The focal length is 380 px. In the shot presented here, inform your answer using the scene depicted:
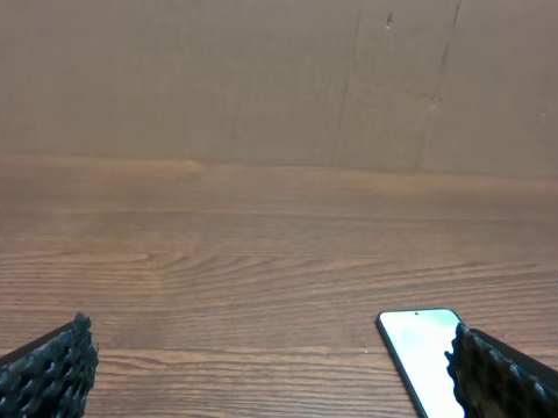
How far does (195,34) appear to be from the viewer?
0.53 m

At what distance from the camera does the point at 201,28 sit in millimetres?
531

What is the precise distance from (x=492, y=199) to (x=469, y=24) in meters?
0.26

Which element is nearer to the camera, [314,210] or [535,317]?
[535,317]

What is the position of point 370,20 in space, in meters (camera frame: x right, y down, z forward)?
(0.132, -0.272, 0.543)

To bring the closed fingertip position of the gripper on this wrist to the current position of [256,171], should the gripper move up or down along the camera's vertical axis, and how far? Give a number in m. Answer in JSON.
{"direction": "up", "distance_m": 0.094}

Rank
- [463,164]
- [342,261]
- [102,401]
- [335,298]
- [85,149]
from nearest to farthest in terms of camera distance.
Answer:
1. [102,401]
2. [335,298]
3. [342,261]
4. [85,149]
5. [463,164]

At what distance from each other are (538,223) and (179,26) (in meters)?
0.57

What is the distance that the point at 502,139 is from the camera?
64.7cm

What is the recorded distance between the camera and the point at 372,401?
270mm

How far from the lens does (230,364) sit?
28.7 centimetres

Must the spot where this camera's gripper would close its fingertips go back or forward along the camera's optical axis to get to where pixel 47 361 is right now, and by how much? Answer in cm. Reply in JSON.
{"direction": "back", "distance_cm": 1.8}

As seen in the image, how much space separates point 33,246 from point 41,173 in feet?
0.63

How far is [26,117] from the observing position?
57.0 centimetres

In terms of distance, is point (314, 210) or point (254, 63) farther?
point (254, 63)

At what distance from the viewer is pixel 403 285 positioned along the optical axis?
0.39 m

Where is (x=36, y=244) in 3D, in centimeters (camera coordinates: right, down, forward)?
(-25.5, 3.7, 39.3)

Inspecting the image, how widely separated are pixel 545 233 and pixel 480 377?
52.0cm

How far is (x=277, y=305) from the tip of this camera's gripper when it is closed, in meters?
0.26

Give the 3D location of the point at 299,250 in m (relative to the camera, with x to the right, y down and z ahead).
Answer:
(0.023, 0.046, 0.426)

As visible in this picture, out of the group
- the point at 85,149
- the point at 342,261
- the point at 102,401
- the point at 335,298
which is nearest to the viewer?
the point at 102,401

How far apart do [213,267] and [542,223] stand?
46.0 cm

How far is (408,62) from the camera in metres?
0.57

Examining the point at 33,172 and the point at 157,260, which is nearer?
the point at 157,260

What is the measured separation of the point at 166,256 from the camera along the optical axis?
0.40 meters

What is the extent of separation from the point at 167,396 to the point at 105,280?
14.4cm

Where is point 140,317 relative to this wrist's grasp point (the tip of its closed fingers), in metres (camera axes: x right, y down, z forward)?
(-0.116, 0.058, 0.223)
